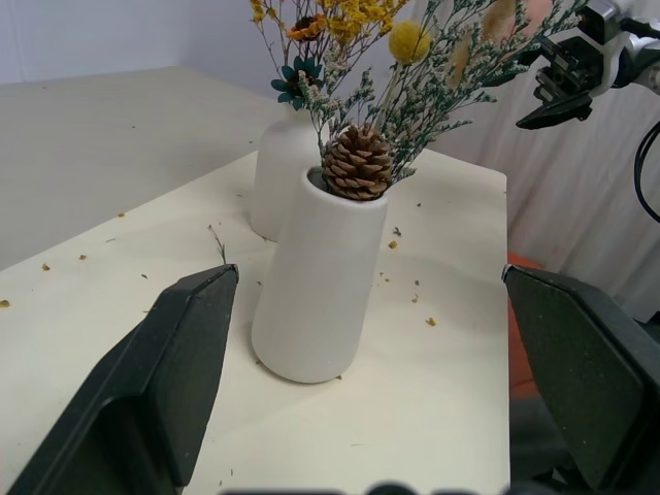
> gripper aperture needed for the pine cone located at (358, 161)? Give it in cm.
4.0 centimeters
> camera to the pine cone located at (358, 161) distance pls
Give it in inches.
8.4 inches
